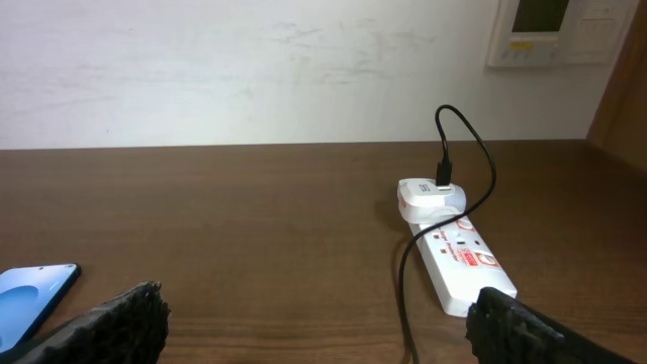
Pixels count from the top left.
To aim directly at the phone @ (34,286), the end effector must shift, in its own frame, down.
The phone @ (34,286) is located 350 millimeters from the end effector's fingertips.
